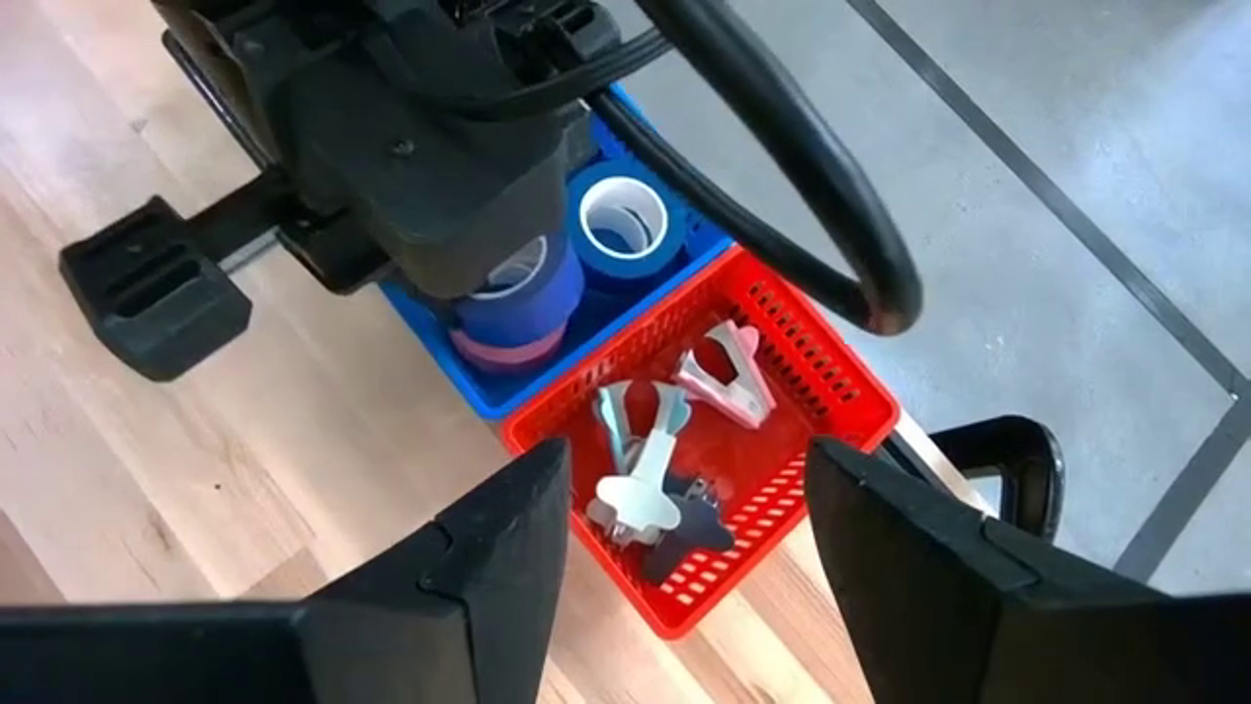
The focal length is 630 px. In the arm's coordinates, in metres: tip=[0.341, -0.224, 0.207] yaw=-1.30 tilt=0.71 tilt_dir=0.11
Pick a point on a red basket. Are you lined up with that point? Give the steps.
Red basket: pixel (835, 401)
Spot straight below the gripper: (605, 534)
Gap right in the image: about 0.116 m
Gap up in the image: about 0.066 m
Image right, in the arm's axes = (cos(yaw), sin(yaw)) = (cos(-1.30), sin(-1.30)) = (0.267, -0.964)
Image up, in the arm's axes = (-sin(yaw), cos(yaw)) = (0.964, 0.267)
Move = gap right * image right + gap up * image up = 0.116 * (0.267, -0.964) + 0.066 * (0.964, 0.267) = (0.095, -0.094) m
Target = tip + move = (0.341, -0.224) + (0.095, -0.094) = (0.436, -0.318) m
Distance to move = sqrt(0.095^2 + (-0.094)^2) = 0.134 m
Lined up (within 0.02 m)? 0.134 >= 0.02, so no
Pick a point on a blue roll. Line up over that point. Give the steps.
Blue roll: pixel (518, 309)
Spot straight below the gripper: (605, 534)
Gap right in the image: about -0.041 m
Gap up in the image: about 0.084 m
Image right, in the arm's axes = (cos(yaw), sin(yaw)) = (cos(-1.30), sin(-1.30)) = (0.267, -0.964)
Image up, in the arm's axes = (-sin(yaw), cos(yaw)) = (0.964, 0.267)
Move = gap right * image right + gap up * image up = -0.041 * (0.267, -0.964) + 0.084 * (0.964, 0.267) = (0.070, 0.062) m
Target = tip + move = (0.341, -0.224) + (0.070, 0.062) = (0.411, -0.162) m
Distance to move = sqrt(0.070^2 + 0.062^2) = 0.094 m
Lined up before moving (within 0.02 m)? 0.094 >= 0.02, so no
